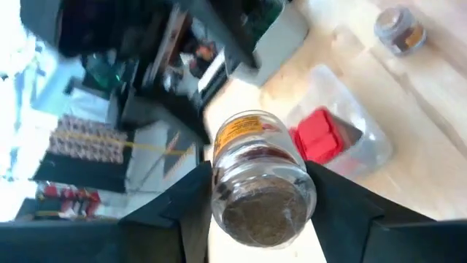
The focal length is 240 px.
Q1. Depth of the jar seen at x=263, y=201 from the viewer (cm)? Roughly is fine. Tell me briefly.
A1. In camera coordinates, the jar seen at x=263, y=201 has a depth of 8cm.

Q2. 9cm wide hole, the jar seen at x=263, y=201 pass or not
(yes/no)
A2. yes

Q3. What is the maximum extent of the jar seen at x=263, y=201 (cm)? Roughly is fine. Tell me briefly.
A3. The physical length of the jar seen at x=263, y=201 comes to roughly 6cm.

